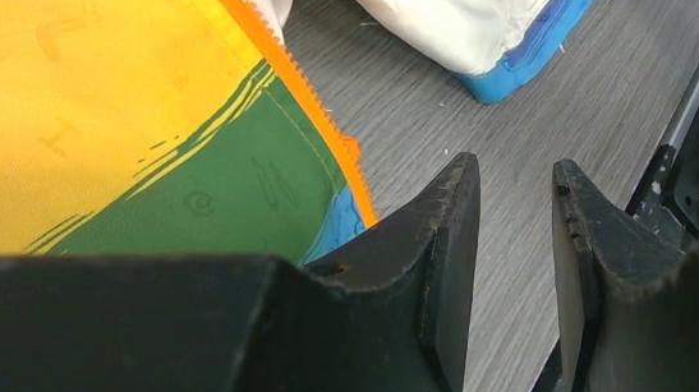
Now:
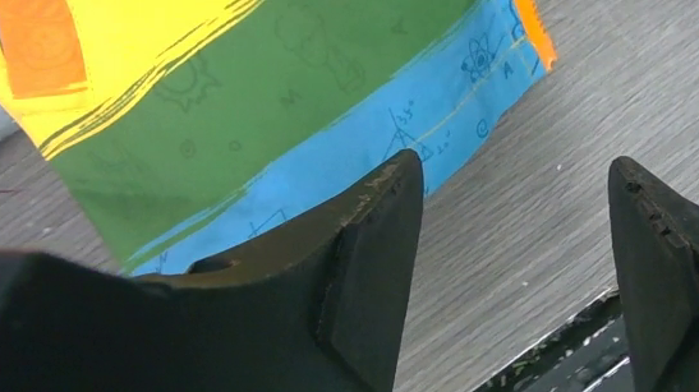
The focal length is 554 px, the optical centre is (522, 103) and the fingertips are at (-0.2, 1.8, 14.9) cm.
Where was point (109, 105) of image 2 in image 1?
out of view
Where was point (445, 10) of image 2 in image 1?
[306, 225]
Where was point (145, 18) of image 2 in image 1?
out of view
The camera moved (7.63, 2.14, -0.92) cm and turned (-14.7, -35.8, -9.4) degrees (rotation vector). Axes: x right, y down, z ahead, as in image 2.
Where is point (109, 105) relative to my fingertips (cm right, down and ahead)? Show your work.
In image 1: out of view, so can't triangulate
Estimated depth ≈ 19.8 cm
Right of the camera ≈ -15.0 cm
Down from the camera ≈ 0.1 cm
From the fingertips = (right, down, depth) − fingertips = (-15.0, 0.1, 19.8) − (-0.2, 1.8, 14.9) = (-14.8, -1.7, 4.9) cm
Between the fingers? no
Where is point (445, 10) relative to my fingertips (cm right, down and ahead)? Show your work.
In image 1: (306, 225)
Lens distortion: small
Without the rotation = (306, 225) rotated by (14.7, 35.8, 9.4) degrees = (662, 69)
Shift in x = 662 − 445 = 217 px
Pixels from centre = 662 − 522 = 140 px
Depth = (focal length × move right − pixels from centre × move ahead) / shift = (554 × 7.63 − 140 × (-0.92)) / 217 = (4227.02 − (-128.8)) / 217 = 4355.82 / 217 = 20.1 cm
Right of the camera = (x − centre x) × depth / focal length = (445 − 522) × 20.1 / 554 = -2.8 cm
Down from the camera = (y − centre y) × depth / focal length = (10 − 103) × 20.1 / 554 = -3.4 cm
From the fingertips = (right, down, depth) − fingertips = (-2.8, -3.4, 20.1) − (-0.2, 1.8, 14.9) = (-2.6, -5.2, 5.2) cm
Between the fingers? no
